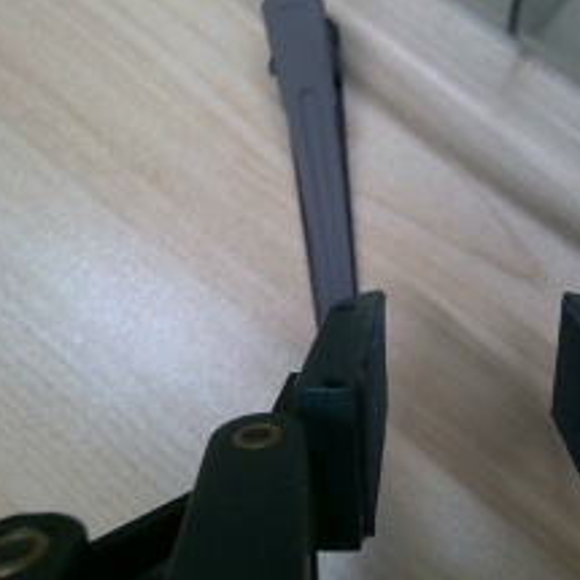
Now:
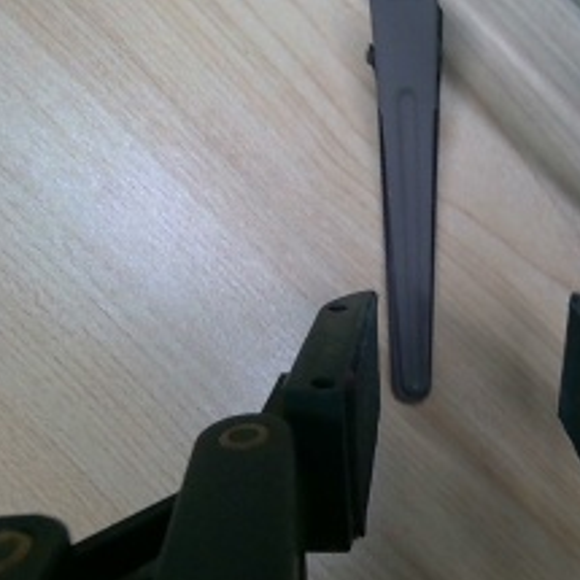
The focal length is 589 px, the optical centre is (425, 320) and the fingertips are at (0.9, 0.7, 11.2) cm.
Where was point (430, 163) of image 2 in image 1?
[338, 154]
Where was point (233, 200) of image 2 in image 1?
[159, 218]
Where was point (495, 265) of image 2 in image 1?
[414, 247]
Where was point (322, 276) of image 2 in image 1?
[248, 279]
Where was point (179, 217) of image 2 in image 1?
[110, 240]
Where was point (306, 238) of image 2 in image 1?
[230, 244]
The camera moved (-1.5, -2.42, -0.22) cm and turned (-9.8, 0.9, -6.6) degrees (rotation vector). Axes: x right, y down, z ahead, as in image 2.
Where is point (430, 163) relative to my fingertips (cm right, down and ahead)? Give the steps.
Same point in image 1: (338, 154)
Lens distortion: small
With the camera's turn undone = (338, 154) rotated by (9.8, -0.9, 6.6) degrees = (349, 28)
Parallax in y = 28 - 163 = -135 px
Pixels from centre = 28 - 320 = -292 px
Depth = (focal length × move down - pixels from centre × move ahead) / parallax = (589 × (-2.42) - (-292) × (-0.22)) / (-135) = (-1425.38 - 64.24) / (-135) = -1489.62 / (-135) = 11.0 cm
Right of the camera = (x - centre x) × depth / focal length = (430 - 425) × 11.0 / 589 = 0.1 cm
Down from the camera = (y - centre y) × depth / focal length = (163 - 320) × 11.0 / 589 = -2.9 cm
Offset = (right, down, depth) - fingertips = (0.1, -2.9, 11.0) - (0.9, 0.7, 11.2) = (-0.8, -3.6, -0.2) cm
Would closing now pinch that exact spot? no
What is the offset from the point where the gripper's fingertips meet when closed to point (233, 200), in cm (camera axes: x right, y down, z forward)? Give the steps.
Same point in image 1: (159, 218)
Lens distortion: small
With the camera's turn undone = (159, 218) rotated by (9.8, -0.9, 6.6) degrees = (154, 76)
Parallax in y = 76 - 200 = -124 px
Pixels from centre = 76 - 320 = -244 px
Depth = (focal length × move down - pixels from centre × move ahead) / parallax = (589 × (-2.42) - (-244) × (-0.22)) / (-124) = (-1425.38 - 53.68) / (-124) = -1479.06 / (-124) = 11.9 cm
Right of the camera = (x - centre x) × depth / focal length = (233 - 425) × 11.9 / 589 = -3.9 cm
Down from the camera = (y - centre y) × depth / focal length = (200 - 320) × 11.9 / 589 = -2.4 cm
Offset = (right, down, depth) - fingertips = (-3.9, -2.4, 11.9) - (0.9, 0.7, 11.2) = (-4.8, -3.1, 0.7) cm
Would closing now pinch that exact spot? no
